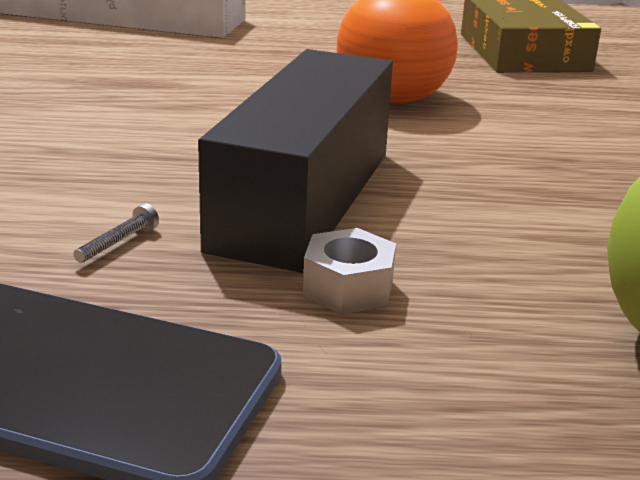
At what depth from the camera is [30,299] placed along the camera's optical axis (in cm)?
33.2

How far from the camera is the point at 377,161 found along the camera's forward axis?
0.461 m

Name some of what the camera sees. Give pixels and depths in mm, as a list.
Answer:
- nut [346,279]: 339 mm
- block [293,158]: 350 mm

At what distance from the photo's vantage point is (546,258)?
0.390m

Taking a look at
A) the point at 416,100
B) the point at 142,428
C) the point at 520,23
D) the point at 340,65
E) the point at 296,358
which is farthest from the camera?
the point at 520,23

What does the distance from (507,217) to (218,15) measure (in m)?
0.298

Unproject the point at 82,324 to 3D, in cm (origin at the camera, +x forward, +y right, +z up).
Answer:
(32.0, -8.0, -2.8)

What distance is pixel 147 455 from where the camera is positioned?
0.264m

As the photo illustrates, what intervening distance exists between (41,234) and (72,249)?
0.019m

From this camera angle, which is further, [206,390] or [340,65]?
[340,65]

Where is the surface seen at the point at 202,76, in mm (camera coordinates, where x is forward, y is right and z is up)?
(574, -71, 99)

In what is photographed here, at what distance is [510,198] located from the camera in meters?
0.439

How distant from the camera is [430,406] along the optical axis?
0.301m

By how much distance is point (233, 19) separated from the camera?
0.659 meters

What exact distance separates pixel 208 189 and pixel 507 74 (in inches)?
11.62

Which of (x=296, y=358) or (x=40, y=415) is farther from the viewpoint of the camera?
(x=296, y=358)

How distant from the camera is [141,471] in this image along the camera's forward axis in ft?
0.851

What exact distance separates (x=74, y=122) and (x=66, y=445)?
270 millimetres
